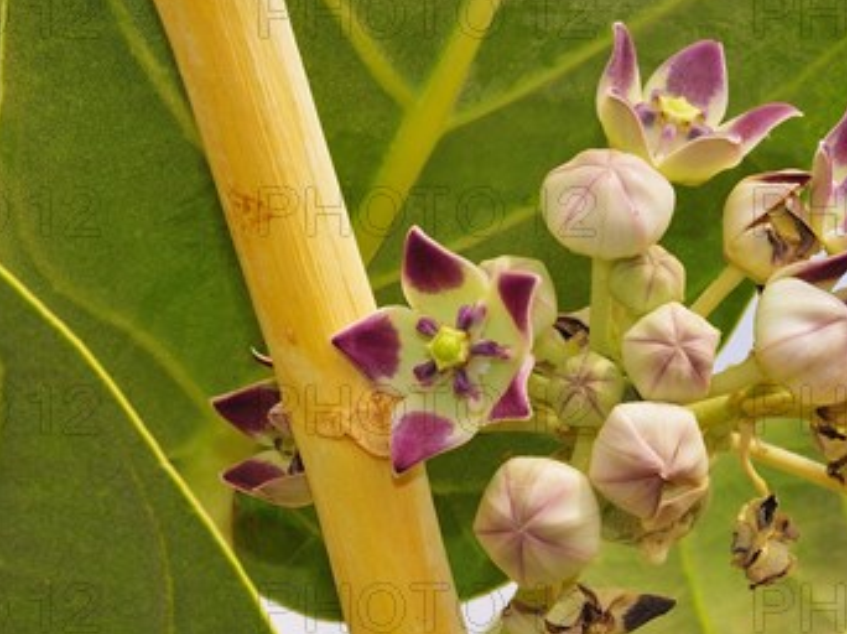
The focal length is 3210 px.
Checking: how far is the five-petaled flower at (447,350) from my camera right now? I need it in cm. 34.1 centimetres
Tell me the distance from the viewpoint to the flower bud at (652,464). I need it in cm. 33.8 centimetres
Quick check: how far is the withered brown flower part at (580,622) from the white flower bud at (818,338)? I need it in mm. 42 millimetres
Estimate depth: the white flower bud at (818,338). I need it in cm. 34.6 centimetres
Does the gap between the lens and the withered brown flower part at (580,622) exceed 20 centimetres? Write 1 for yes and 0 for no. 1
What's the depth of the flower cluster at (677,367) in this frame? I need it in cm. 34.6 centimetres
